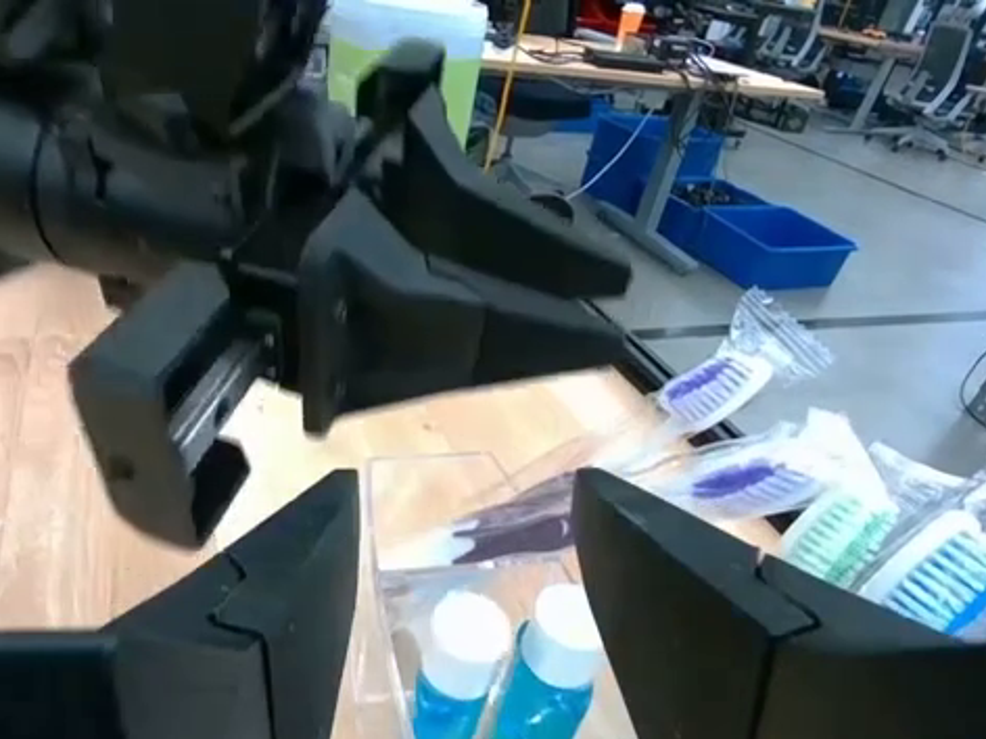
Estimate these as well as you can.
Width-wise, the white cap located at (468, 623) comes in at 2.0 cm.
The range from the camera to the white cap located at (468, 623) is 18.8 cm.
